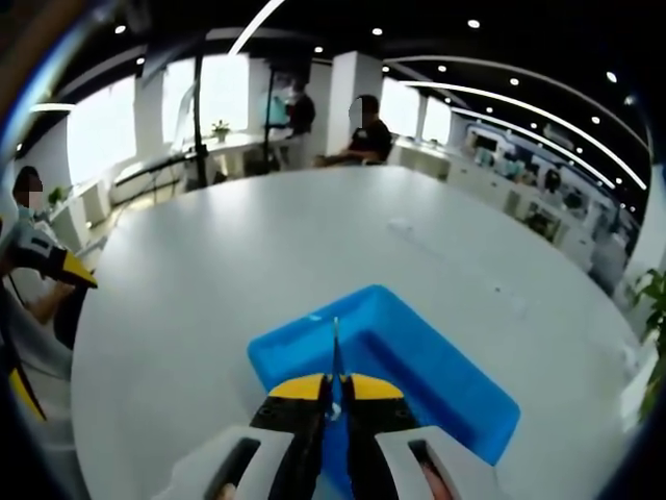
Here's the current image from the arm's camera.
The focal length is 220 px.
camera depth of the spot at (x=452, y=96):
138.0 in
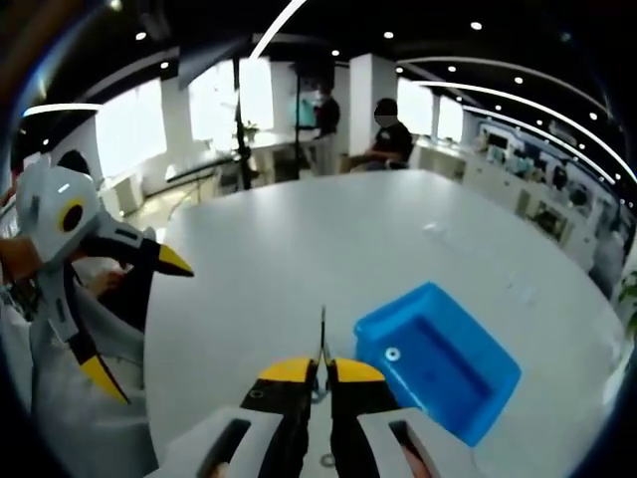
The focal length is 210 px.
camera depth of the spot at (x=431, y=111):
142.7 in
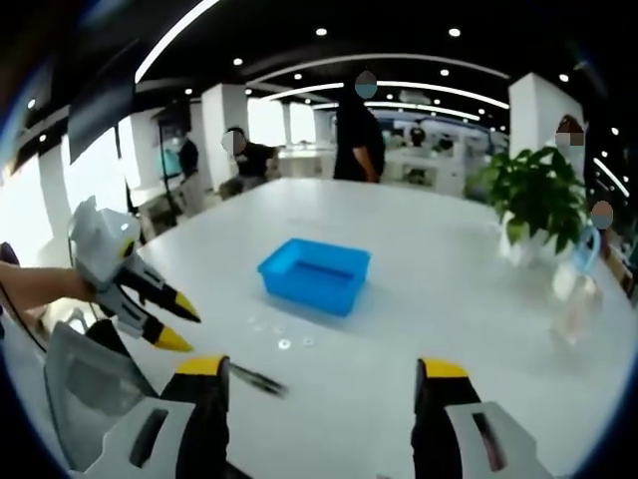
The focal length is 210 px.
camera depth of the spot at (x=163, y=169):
51.8 in
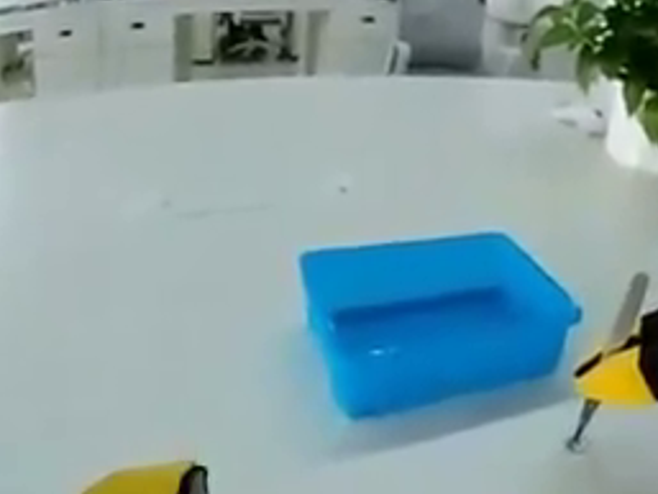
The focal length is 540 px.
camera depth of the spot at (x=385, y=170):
26.3 in
